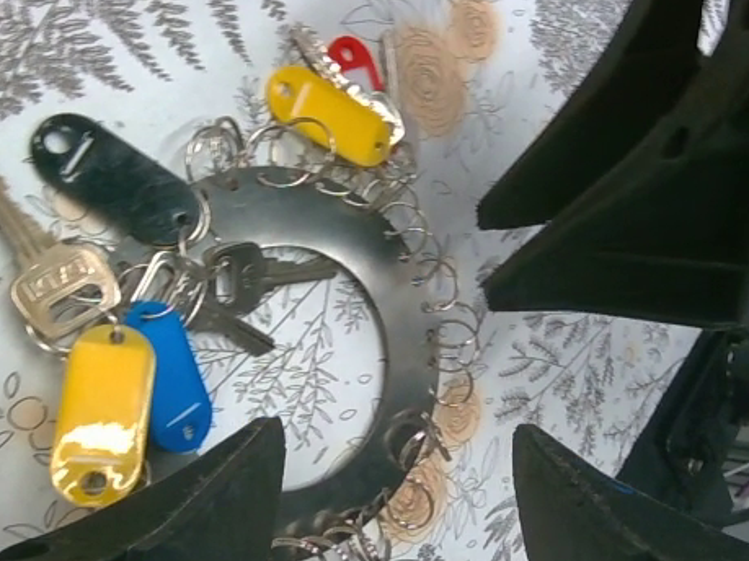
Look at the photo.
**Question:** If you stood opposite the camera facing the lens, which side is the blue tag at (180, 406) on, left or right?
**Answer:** right

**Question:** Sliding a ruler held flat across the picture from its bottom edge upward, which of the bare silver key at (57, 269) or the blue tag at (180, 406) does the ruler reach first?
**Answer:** the blue tag

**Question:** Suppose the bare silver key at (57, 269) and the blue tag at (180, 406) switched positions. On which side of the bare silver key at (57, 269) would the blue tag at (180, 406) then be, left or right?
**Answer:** left

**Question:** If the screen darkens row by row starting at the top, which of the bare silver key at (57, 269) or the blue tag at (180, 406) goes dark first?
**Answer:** the bare silver key

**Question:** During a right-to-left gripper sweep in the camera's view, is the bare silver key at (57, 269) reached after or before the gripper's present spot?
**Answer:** after

